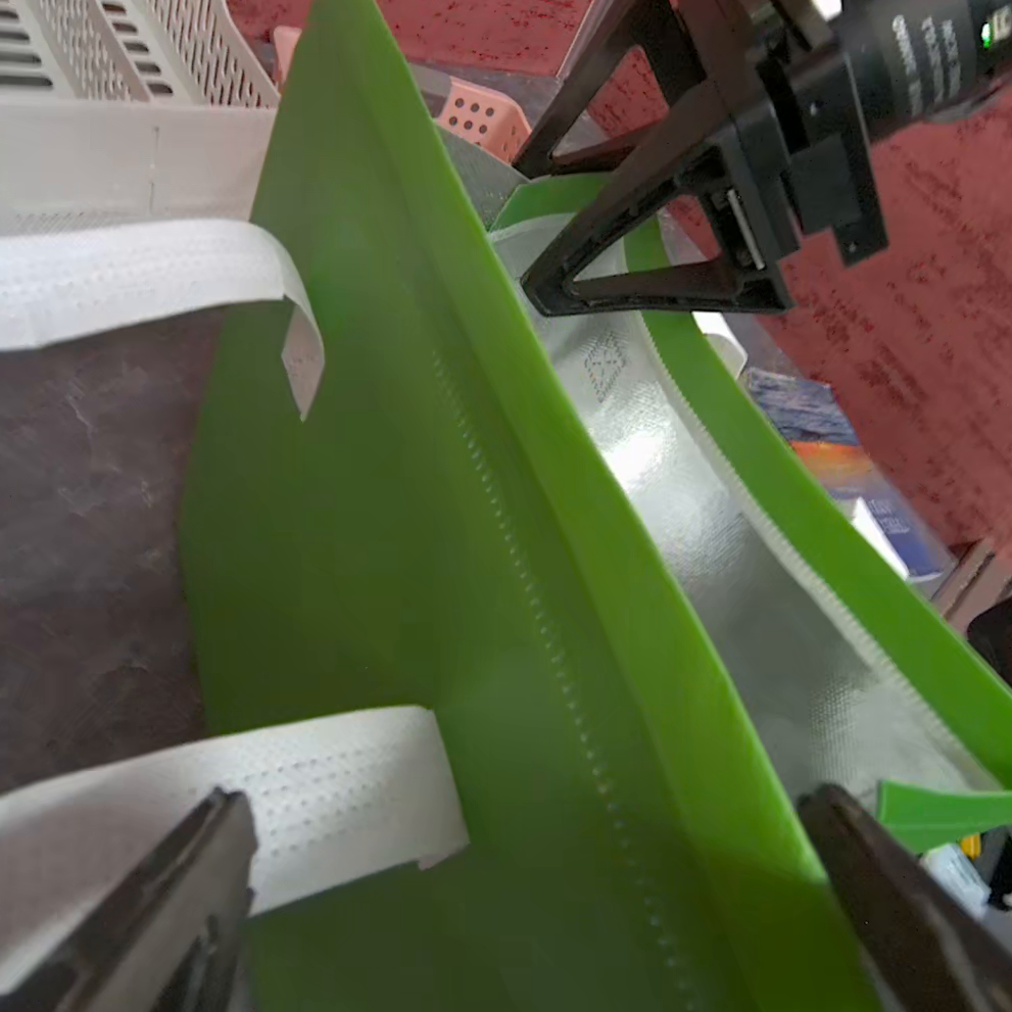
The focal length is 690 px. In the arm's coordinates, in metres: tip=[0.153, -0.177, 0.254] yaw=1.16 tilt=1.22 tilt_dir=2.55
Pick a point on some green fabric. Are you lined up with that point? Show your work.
Green fabric: pixel (419, 552)
Where the gripper would land if lowered straight down: (425, 873)
Offset right in the picture ≈ -0.011 m
Offset up in the picture ≈ 0.051 m
Picture right, in the arm's axes = (cos(yaw), sin(yaw)) = (cos(1.16), sin(1.16)) = (0.399, 0.917)
Picture up, in the arm's axes = (-sin(yaw), cos(yaw)) = (-0.917, 0.399)
Move = offset right × picture right + offset up × picture up = -0.011 × (0.399, 0.917) + 0.051 × (-0.917, 0.399) = (-0.051, 0.010) m
Target = tip + move = (0.153, -0.177) + (-0.051, 0.010) = (0.102, -0.167) m
Distance to move = √((-0.051)² + 0.010²) = 0.052 m
Lined up (within 0.02 m)? 0.052 ≥ 0.02, so no
